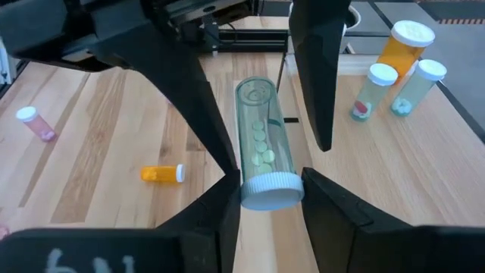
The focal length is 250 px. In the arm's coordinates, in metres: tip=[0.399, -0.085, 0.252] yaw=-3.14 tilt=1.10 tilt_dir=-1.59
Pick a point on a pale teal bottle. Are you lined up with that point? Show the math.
Pale teal bottle: at (261, 136)
Spot straight below the gripper: (269, 178)
Gap right in the picture: about -0.004 m
Gap up in the picture: about 0.017 m
Picture right, in the arm's axes = (cos(yaw), sin(yaw)) = (cos(-3.14), sin(-3.14)) = (-1.000, -0.002)
Picture up, in the arm's axes = (-sin(yaw), cos(yaw)) = (0.002, -1.000)
Move = gap right * picture right + gap up * picture up = -0.004 * (-1.000, -0.002) + 0.017 * (0.002, -1.000) = (0.004, -0.017) m
Goal = tip + move = (0.399, -0.085) + (0.004, -0.017) = (0.403, -0.102) m
Distance to move = sqrt(0.004^2 + (-0.017)^2) = 0.017 m
Lined up (within 0.02 m)? 0.017 < 0.02, so yes
